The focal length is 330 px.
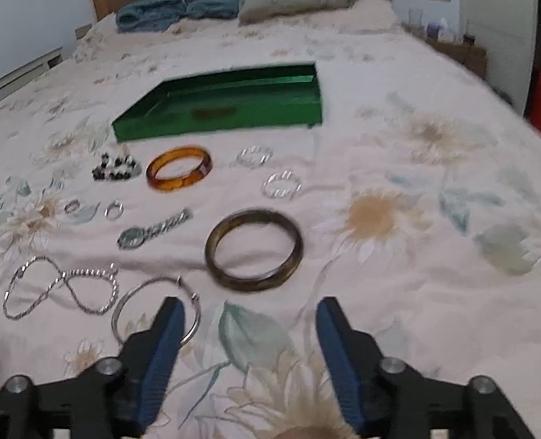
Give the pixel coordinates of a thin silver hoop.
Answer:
[150,311]

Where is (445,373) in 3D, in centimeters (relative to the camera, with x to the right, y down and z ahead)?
(10.7, 9.3, 15.9)

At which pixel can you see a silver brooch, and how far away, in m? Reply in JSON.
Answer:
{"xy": [153, 229], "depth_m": 0.282}

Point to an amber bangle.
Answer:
[179, 169]

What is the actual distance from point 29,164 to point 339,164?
1.626 ft

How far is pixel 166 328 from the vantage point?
9.4 centimetres

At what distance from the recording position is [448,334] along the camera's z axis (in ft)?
0.578

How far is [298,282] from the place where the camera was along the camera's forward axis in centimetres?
22.7

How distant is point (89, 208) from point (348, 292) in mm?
280

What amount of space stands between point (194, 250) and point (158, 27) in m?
1.593

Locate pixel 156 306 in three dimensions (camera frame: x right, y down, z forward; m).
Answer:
(-0.083, 0.064, 0.222)

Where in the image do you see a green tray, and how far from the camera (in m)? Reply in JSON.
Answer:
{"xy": [235, 116], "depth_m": 0.401}

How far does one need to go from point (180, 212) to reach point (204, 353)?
147 millimetres

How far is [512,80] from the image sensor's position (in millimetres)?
1121

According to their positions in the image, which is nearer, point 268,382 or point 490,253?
point 268,382

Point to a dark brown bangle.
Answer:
(253, 257)

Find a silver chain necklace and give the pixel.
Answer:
(62,276)

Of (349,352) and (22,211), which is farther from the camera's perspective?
(22,211)

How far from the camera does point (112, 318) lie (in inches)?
8.40

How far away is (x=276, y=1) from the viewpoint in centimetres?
118.3

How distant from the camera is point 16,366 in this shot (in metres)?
0.175

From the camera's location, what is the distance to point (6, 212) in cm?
33.2

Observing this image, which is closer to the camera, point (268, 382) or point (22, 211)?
point (268, 382)
